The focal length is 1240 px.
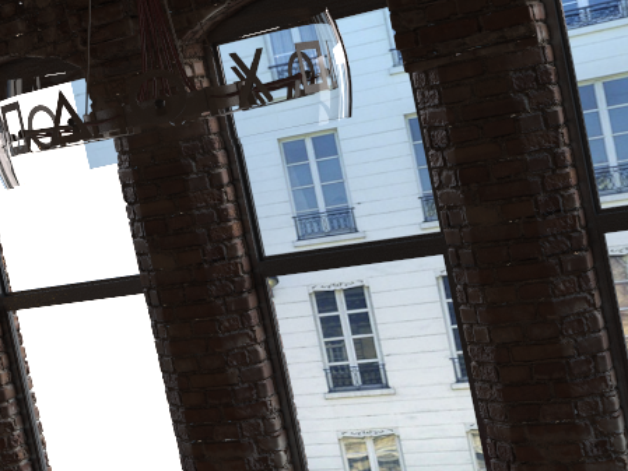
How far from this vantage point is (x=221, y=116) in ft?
7.69

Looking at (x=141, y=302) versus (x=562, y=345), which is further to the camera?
(x=141, y=302)

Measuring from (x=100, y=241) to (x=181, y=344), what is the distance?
70 centimetres

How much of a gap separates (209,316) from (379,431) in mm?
867

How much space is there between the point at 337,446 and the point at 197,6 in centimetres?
196

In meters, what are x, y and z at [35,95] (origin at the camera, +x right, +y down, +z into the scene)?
(-0.54, -0.27, 2.37)

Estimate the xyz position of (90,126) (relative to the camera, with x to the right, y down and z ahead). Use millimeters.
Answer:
(-426, -207, 2333)

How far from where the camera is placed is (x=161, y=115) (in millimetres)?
2317

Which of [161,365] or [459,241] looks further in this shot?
[161,365]

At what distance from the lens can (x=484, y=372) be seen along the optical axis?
15.9ft

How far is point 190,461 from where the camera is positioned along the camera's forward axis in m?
5.52

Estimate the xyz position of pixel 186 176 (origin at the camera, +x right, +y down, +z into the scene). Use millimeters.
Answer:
(-541, -250, 5236)

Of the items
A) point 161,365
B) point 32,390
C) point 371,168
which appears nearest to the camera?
point 371,168

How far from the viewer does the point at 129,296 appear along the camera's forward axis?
224 inches

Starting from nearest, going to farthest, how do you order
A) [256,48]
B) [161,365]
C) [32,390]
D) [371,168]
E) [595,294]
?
[256,48], [595,294], [371,168], [161,365], [32,390]

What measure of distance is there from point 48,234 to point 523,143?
7.99ft

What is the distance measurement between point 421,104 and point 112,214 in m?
1.67

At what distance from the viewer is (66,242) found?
582 cm

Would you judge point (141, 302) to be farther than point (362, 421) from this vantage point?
Yes

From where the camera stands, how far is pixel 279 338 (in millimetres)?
5381

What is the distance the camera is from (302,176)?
521 cm

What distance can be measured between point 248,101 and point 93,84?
296mm

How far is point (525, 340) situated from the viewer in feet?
15.5
